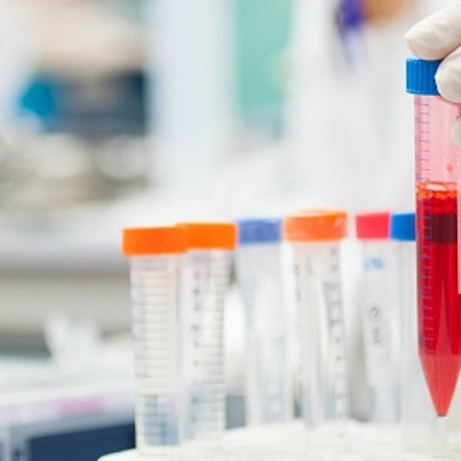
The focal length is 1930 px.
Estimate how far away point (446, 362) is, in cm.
66.1
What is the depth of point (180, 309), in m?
0.699
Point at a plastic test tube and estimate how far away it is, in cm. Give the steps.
Position in the image: (437, 233)
Edges: (431, 62), (444, 414)
Apparent size = √((444 - 431)² + (414 - 62)²) = 352 px
Actual size ≈ 12.0 cm
Depth = focal length × actual size / apparent size = 1930 × 12.0 / 352 = 65.8 cm
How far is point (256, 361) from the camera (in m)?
0.750
